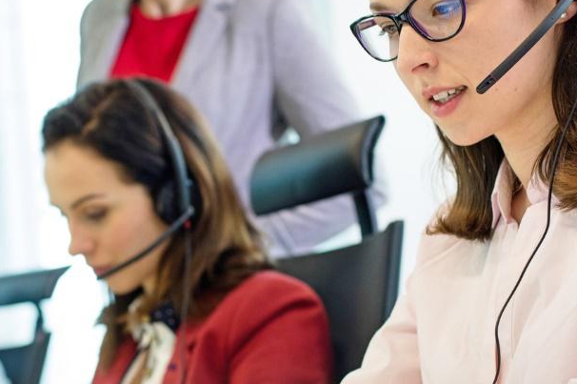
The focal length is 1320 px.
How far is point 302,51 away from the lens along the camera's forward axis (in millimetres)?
2378

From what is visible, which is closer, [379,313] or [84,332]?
[379,313]

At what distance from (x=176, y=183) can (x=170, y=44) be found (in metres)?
0.79

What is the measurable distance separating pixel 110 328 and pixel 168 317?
135mm

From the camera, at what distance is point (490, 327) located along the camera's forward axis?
1.13m

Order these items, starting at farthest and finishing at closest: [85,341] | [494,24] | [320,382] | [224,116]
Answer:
[85,341] → [224,116] → [320,382] → [494,24]

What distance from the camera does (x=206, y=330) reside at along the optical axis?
1.66 metres

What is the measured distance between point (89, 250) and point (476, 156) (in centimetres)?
70

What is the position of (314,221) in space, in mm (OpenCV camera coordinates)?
(41, 48, 2152)

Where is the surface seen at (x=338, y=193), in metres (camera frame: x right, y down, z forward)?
(0.06, 0.00, 1.66)

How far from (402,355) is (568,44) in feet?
1.06

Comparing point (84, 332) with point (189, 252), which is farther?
point (84, 332)

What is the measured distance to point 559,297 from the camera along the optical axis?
41.2 inches

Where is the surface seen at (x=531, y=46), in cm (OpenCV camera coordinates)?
(19, -12, 109)

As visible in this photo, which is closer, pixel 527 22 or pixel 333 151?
pixel 527 22

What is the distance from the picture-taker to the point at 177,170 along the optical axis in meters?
1.79

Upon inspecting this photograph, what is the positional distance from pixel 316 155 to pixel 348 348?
244mm

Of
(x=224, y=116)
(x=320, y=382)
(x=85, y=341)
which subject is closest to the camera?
(x=320, y=382)

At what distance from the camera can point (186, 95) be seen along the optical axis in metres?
2.40

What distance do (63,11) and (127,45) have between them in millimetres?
836

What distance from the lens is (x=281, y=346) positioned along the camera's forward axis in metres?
1.57

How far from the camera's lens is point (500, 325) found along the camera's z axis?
111 cm

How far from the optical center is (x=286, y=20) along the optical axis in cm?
240
